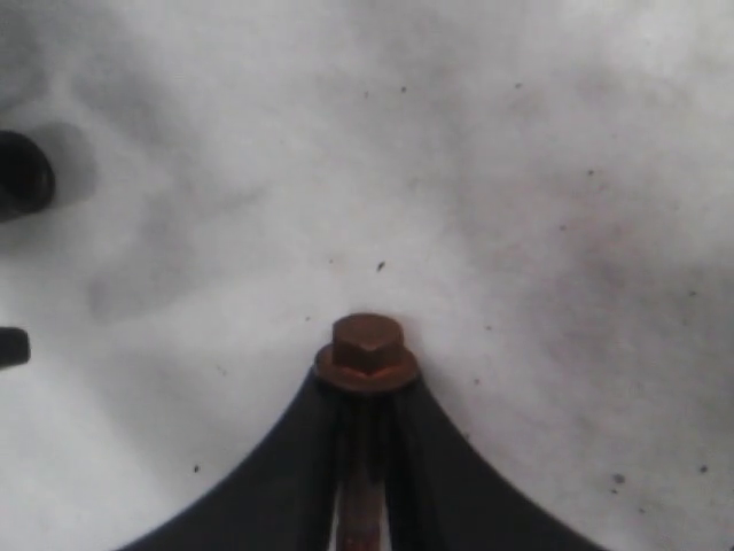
measured depth of the rusty bolt at (367, 348) (centimetres): 10.3
depth at the sleeve at (21, 173) (centimetres): 11.5
viewer distance to the surface at (618, 207) (centimetres): 10.2
closest to lens, the surface at (82, 346) or the surface at (543, 16): surface at (543, 16)
depth to the surface at (228, 186) (centimetres): 11.7
